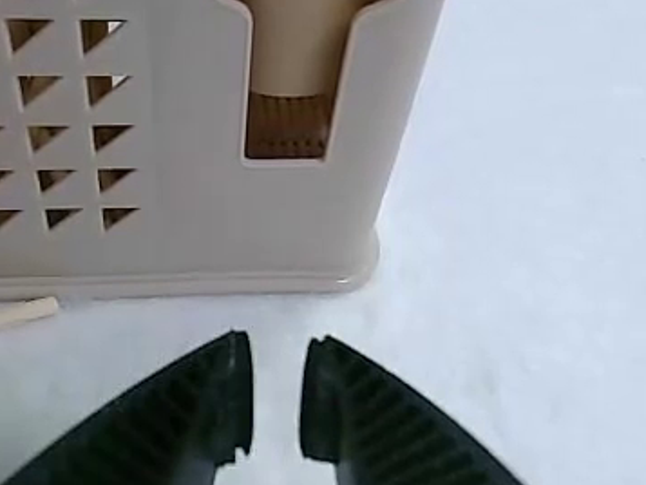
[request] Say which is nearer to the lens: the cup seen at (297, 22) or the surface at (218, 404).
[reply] The surface at (218, 404)
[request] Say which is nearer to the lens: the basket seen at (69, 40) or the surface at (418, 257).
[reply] The basket seen at (69, 40)
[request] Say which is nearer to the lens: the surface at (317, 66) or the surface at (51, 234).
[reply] The surface at (317, 66)
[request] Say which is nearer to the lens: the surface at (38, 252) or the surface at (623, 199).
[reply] The surface at (38, 252)
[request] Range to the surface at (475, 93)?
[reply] 33.6 cm
